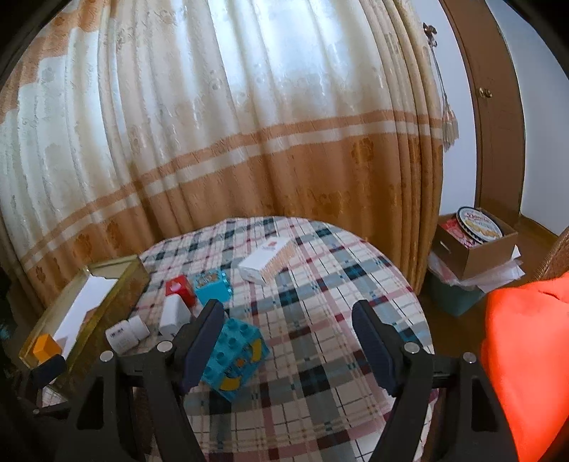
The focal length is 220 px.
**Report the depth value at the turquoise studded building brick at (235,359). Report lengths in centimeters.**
14.7cm

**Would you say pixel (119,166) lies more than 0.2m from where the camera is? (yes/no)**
yes

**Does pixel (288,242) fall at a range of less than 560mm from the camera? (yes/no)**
yes

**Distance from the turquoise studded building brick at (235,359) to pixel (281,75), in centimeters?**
61.1cm

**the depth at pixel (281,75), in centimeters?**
44.5cm

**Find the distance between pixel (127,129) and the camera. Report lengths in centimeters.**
38.8cm

